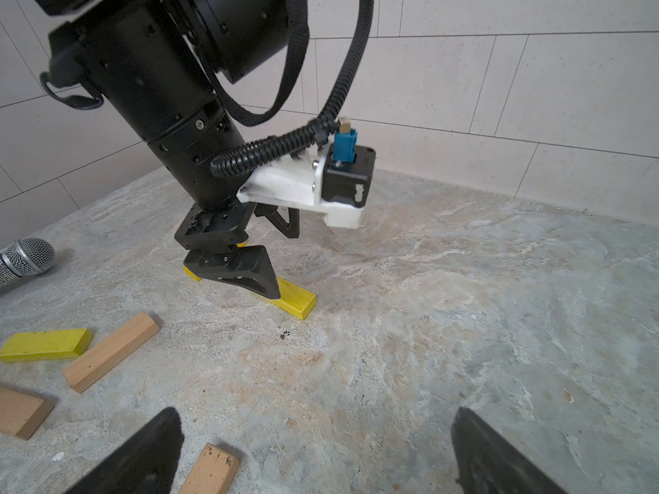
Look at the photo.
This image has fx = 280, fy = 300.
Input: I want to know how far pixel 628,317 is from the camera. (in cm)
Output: 30.5 centimeters
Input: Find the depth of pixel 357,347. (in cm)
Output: 28.6 centimeters
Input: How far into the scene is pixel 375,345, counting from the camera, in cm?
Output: 28.7 centimeters
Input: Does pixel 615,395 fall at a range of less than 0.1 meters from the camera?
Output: No
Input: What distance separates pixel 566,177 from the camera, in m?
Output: 0.444 meters
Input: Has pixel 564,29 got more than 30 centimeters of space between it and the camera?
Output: Yes
